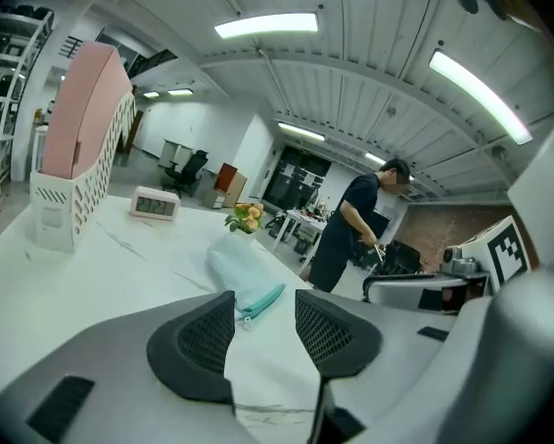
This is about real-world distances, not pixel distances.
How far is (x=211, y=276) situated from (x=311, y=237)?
2825mm

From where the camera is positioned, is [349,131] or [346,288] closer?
[346,288]

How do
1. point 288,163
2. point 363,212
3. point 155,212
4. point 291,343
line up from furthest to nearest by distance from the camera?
point 288,163 > point 363,212 > point 155,212 > point 291,343

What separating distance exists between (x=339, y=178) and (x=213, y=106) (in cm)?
410.1

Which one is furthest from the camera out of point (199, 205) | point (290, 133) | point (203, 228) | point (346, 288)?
point (290, 133)

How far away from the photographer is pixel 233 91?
2.827 metres

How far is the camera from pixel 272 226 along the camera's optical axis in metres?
3.229

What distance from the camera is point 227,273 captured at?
0.264m

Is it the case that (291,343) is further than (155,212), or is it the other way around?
(155,212)

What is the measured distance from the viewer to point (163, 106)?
315.5 cm

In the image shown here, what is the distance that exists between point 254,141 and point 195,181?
68.24 inches

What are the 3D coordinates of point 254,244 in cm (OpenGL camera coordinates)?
(-7.7, -8.0, -51.3)

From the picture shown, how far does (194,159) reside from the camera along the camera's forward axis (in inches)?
107.03

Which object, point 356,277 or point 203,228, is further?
point 356,277

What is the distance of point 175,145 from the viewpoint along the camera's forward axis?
2948 millimetres

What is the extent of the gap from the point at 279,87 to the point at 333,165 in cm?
280.3

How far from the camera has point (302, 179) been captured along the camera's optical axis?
4.554m

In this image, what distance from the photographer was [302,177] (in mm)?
4550

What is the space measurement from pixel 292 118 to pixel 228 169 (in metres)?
2.046

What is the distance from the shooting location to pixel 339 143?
349.1cm

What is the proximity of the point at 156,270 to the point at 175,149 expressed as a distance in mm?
4059

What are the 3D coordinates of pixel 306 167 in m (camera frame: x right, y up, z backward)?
(0.961, 1.731, -4.494)

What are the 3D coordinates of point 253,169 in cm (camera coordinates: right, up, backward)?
(-64.4, 145.3, -386.2)
